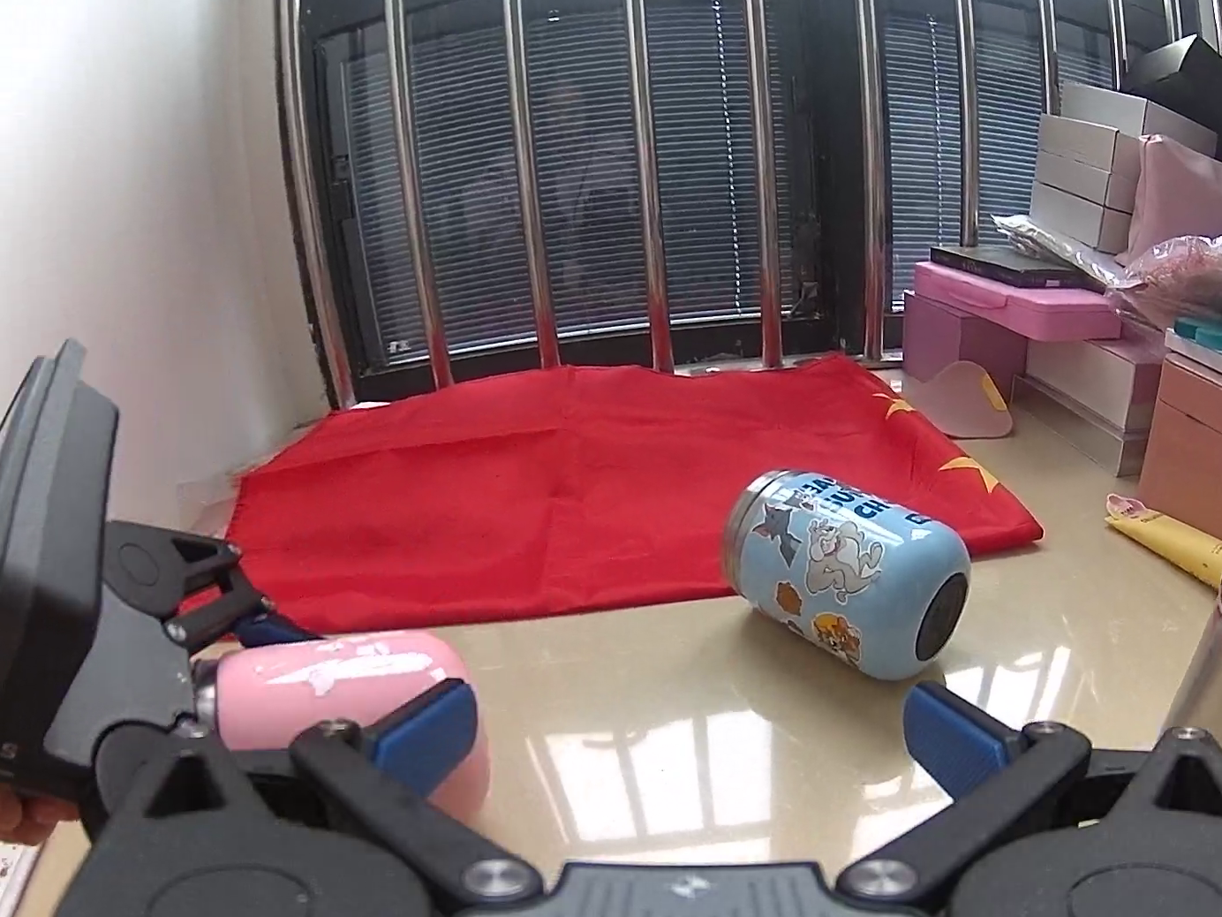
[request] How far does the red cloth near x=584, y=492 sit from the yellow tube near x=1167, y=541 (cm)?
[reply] 43.0 cm
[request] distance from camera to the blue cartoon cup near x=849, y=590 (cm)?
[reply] 28.4 cm
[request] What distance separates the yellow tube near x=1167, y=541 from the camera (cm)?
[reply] 37.8 cm
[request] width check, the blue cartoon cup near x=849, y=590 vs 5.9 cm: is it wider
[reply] yes
